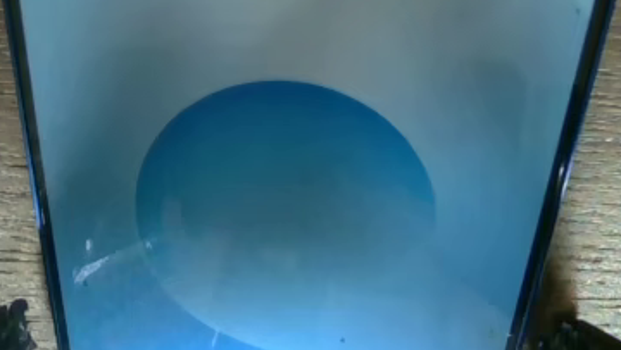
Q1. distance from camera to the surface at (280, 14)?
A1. 7.2 centimeters

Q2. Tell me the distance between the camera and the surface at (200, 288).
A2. 9.1 centimeters

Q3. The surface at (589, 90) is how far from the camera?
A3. 7.9 centimeters

